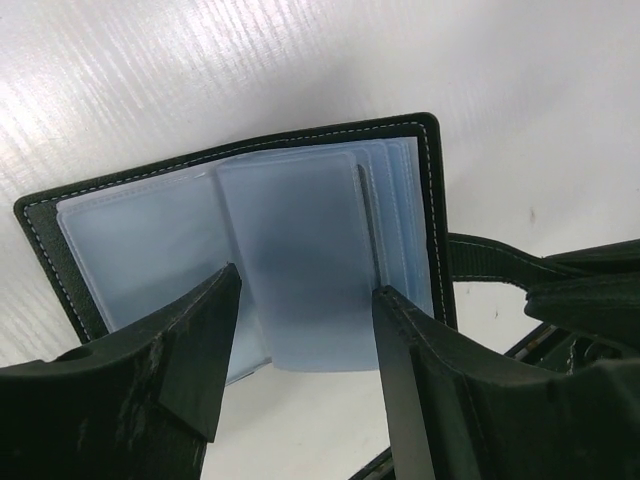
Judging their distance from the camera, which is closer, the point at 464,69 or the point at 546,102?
the point at 464,69

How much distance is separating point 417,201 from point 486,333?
16.3 centimetres

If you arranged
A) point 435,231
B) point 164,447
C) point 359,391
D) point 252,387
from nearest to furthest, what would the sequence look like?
1. point 164,447
2. point 435,231
3. point 252,387
4. point 359,391

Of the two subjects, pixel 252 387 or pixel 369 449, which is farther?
pixel 369 449

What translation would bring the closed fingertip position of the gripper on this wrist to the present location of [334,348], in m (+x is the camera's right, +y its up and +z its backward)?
(0.011, -0.022, -0.007)

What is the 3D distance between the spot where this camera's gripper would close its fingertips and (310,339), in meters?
0.02

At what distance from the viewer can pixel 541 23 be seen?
0.671ft

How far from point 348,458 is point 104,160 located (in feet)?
0.67

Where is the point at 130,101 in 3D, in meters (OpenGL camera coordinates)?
(-0.068, 0.051, -0.137)

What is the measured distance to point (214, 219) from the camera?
15.0cm

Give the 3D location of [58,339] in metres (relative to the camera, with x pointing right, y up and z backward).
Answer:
(-0.101, -0.036, -0.147)

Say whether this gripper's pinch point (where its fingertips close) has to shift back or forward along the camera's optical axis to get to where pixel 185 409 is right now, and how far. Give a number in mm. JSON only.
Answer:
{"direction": "back", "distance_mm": 58}

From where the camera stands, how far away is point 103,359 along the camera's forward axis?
0.08m

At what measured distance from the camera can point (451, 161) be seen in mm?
204

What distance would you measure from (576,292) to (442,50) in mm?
131

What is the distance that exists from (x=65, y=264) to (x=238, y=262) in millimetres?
60

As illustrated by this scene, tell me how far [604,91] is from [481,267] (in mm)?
192

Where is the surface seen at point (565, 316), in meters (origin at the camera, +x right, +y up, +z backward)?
(0.072, -0.021, -0.115)

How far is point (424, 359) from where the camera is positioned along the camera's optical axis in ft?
0.26

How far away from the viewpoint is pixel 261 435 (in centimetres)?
19.9

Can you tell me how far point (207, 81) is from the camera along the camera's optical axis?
0.15 m

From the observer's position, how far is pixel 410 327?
0.10 metres

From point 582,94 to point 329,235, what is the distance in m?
0.20

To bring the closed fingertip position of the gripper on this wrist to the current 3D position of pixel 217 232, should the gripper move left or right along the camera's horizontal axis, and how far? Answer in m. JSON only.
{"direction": "left", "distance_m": 0.034}

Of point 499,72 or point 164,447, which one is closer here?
point 164,447

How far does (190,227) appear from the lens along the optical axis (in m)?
0.15

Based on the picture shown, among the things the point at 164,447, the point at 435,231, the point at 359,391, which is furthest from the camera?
the point at 359,391
